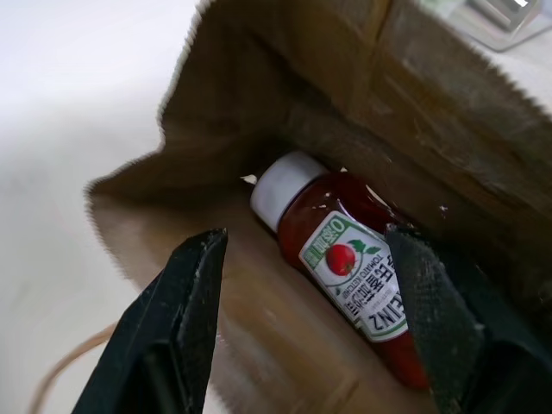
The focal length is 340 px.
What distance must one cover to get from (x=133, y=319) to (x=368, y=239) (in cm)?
9.4

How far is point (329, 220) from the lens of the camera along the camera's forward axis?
14.1 centimetres

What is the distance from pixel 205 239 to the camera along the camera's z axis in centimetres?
8.6

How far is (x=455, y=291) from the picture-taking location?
2.49 inches

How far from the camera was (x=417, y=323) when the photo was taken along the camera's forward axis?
79mm

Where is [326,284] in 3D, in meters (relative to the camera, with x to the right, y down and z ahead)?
(0.023, 0.032, 0.141)

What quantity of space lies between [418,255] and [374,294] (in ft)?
0.178

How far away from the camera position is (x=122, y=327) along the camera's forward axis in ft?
0.202

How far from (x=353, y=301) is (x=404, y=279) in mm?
51

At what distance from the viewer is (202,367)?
0.232ft

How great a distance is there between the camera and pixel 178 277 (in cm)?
7.1

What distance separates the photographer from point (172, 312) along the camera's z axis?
2.47 inches

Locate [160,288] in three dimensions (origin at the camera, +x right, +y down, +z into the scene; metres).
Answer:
(-0.022, 0.016, 0.068)

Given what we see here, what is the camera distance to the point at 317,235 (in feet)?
0.469

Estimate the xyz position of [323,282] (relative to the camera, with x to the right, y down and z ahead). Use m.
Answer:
(0.021, 0.032, 0.142)
